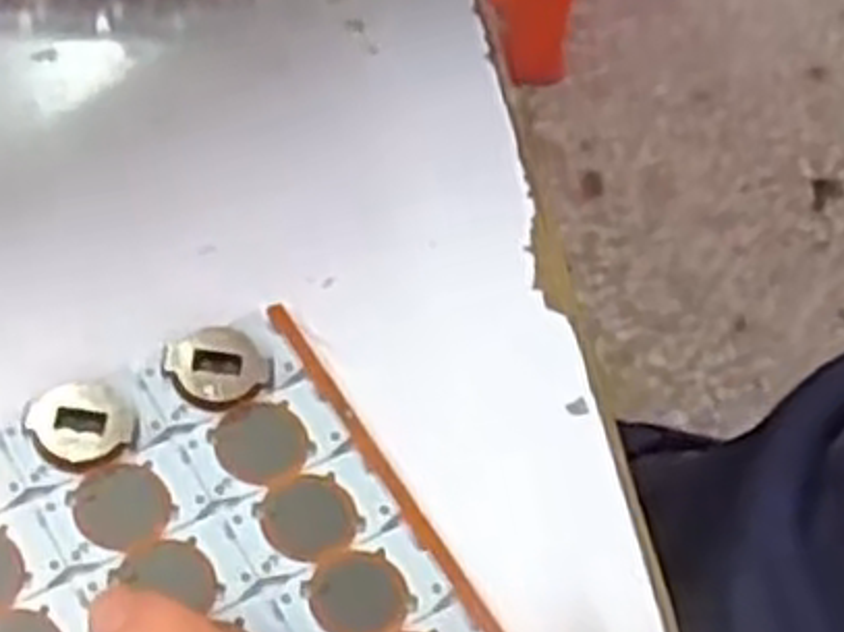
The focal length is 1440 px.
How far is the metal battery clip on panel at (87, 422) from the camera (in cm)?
27.9
